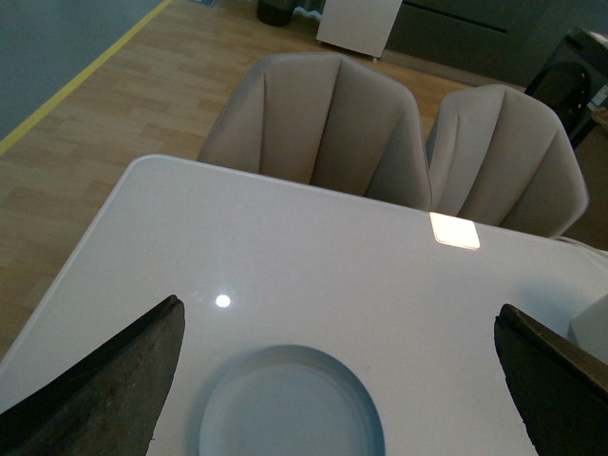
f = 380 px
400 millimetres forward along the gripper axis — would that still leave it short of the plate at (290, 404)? nope
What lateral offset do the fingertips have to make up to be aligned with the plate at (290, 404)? 2.4 centimetres left, roughly.
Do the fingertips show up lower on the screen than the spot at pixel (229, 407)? Nope.
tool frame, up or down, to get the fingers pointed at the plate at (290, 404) Move down.
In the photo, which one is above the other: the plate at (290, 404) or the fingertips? In the photo, the fingertips are above the plate at (290, 404).
